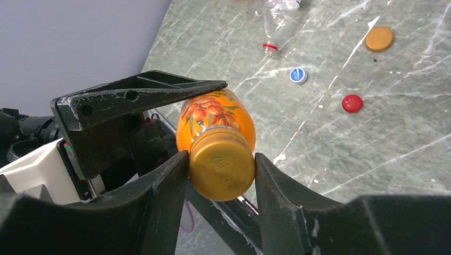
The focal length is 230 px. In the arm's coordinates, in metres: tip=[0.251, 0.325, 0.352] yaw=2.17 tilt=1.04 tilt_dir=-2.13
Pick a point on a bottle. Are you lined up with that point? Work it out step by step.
Bottle: pixel (215, 135)
Spot straight below the gripper: (220, 155)
Gap right in the picture ≈ 0.005 m, after correcting for the viewing angle (in raw pixels, the point is left of the landing spot)
Gap up in the picture ≈ 0.013 m
Picture right, in the arm's axes = (cos(yaw), sin(yaw)) = (cos(2.17), sin(2.17)) = (-0.564, 0.826)
Picture up, in the arm's axes = (-sin(yaw), cos(yaw)) = (-0.826, -0.564)
Move = gap right × picture right + gap up × picture up = 0.005 × (-0.564, 0.826) + 0.013 × (-0.826, -0.564) = (-0.014, -0.003) m
New position = tip + move = (0.251, 0.325) + (-0.014, -0.003) = (0.237, 0.322) m
Length of the move = √((-0.014)² + (-0.003)²) = 0.014 m
Lined up (within 0.02 m)? 0.014 < 0.02, so yes
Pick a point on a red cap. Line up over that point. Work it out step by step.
Red cap: pixel (352, 103)
Spot straight below the gripper: (220, 155)
Gap right in the picture ≈ 0.043 m
Gap up in the picture ≈ 0.070 m
Picture right, in the arm's axes = (cos(yaw), sin(yaw)) = (cos(2.17), sin(2.17)) = (-0.564, 0.826)
Picture up, in the arm's axes = (-sin(yaw), cos(yaw)) = (-0.826, -0.564)
Move = gap right × picture right + gap up × picture up = 0.043 × (-0.564, 0.826) + 0.070 × (-0.826, -0.564) = (-0.082, -0.004) m
New position = tip + move = (0.251, 0.325) + (-0.082, -0.004) = (0.169, 0.321) m
Length of the move = √((-0.082)² + (-0.004)²) = 0.082 m
Lined up to begin with (within 0.02 m)? 0.082 ≥ 0.02, so no
